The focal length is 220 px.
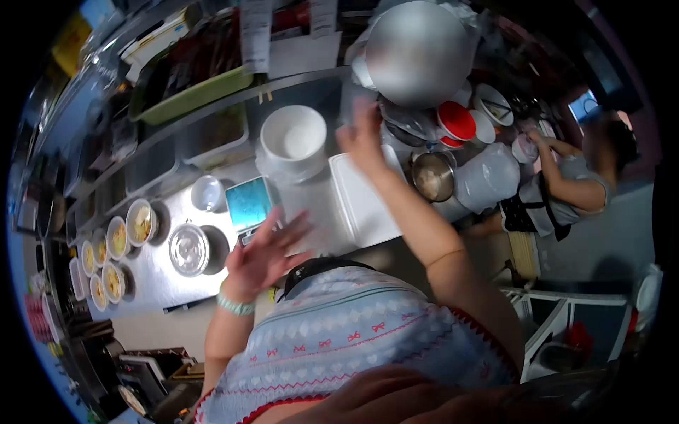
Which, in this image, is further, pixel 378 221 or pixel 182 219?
pixel 182 219

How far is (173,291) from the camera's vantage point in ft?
1.91

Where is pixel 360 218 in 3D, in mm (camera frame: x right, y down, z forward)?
(58, 11, 551)

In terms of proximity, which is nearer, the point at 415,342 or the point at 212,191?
the point at 415,342

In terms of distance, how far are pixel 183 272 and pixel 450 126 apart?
3.220ft

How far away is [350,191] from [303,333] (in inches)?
14.98

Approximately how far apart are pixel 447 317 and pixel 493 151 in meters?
0.58

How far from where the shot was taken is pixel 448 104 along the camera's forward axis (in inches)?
25.06

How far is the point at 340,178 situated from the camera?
569mm

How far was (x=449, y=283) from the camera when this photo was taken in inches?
11.21

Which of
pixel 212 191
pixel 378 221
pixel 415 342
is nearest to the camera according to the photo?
pixel 415 342

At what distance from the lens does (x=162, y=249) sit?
591 millimetres

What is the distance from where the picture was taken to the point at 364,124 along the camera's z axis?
391 millimetres

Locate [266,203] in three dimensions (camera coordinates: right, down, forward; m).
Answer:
(-0.213, -0.031, 0.620)

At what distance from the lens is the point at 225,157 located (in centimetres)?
64.2

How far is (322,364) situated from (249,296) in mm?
174

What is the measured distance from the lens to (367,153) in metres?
0.40

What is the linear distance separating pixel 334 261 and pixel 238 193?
35.7 centimetres

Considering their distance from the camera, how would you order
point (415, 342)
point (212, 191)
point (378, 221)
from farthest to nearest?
point (212, 191)
point (378, 221)
point (415, 342)

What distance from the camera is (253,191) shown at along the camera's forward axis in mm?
617

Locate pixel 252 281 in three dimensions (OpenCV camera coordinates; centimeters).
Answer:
(-13.1, 10.5, 30.6)

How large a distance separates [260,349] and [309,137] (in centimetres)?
49.5
